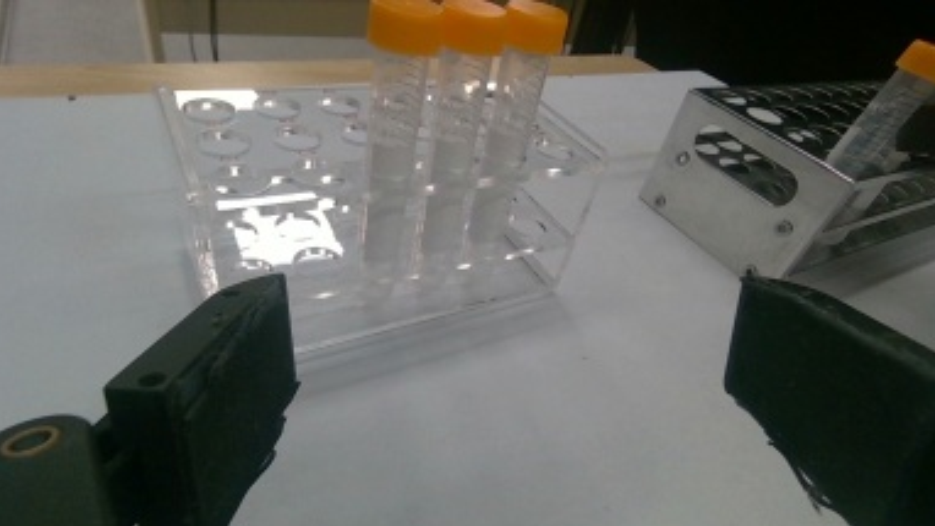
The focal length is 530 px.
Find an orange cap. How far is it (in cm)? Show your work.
Position in the image: (402, 33)
Endpoints: (368, 28), (439, 28)
Apparent size = 439 - 368 = 71 px
Real size ≈ 1.9 cm
Depth = focal length * real size / apparent size = 530 * 1.9 / 71 = 14.2 cm
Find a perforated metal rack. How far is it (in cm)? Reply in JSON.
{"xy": [745, 187], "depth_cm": 28.2}
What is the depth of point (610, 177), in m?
0.36
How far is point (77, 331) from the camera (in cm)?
19.0
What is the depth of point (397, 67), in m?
0.15
